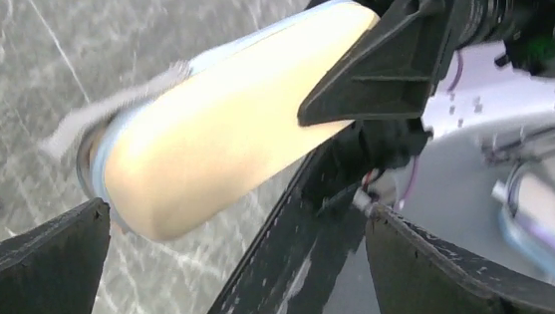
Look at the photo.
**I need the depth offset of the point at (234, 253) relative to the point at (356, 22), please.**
28.6 centimetres

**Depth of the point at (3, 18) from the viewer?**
47.0 centimetres

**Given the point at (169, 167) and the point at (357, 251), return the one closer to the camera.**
The point at (169, 167)

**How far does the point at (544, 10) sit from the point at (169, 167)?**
28.1 centimetres

